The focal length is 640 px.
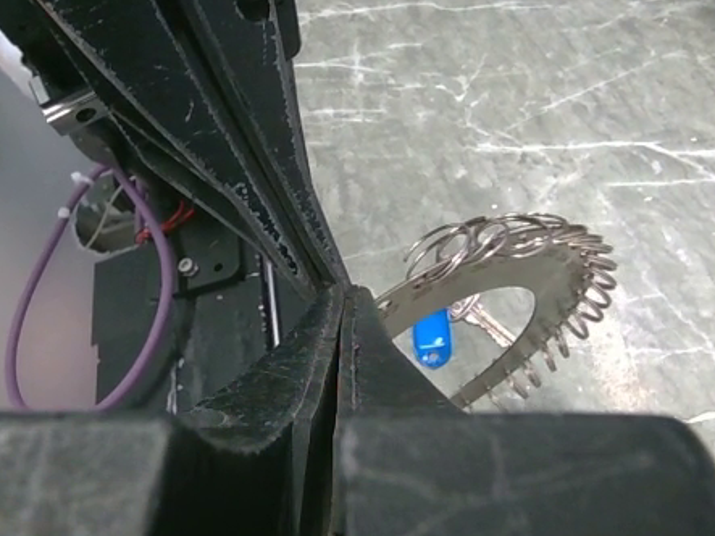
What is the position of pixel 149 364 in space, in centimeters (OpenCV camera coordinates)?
(-13.2, 6.0, 40.9)

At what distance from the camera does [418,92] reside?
45.4 centimetres

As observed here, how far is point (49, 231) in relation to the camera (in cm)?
49.6

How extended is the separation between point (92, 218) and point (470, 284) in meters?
0.378

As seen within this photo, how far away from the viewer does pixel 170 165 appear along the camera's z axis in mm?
182

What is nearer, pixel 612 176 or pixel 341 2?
pixel 612 176

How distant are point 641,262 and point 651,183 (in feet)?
0.175

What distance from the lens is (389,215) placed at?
0.416 metres

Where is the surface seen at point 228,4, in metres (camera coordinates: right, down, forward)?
(-0.027, -0.055, 0.129)

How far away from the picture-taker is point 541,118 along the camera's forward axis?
0.413m

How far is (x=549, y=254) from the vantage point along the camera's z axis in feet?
0.642

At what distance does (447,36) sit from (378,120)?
0.291 feet

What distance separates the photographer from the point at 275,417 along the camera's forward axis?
0.077 meters

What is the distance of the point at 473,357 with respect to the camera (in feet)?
1.174

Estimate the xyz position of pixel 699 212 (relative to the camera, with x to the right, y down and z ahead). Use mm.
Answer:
(195, -32, 354)

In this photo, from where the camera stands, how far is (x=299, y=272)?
0.159m

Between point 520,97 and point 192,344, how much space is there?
27.3cm

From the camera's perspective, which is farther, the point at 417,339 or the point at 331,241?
the point at 417,339

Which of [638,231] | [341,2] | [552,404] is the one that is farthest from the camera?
[341,2]

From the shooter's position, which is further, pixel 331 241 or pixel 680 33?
pixel 680 33

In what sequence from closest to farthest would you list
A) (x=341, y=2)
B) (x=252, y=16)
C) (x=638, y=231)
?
(x=252, y=16)
(x=638, y=231)
(x=341, y=2)

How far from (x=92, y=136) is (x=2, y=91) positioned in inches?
12.66

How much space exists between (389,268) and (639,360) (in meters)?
0.151
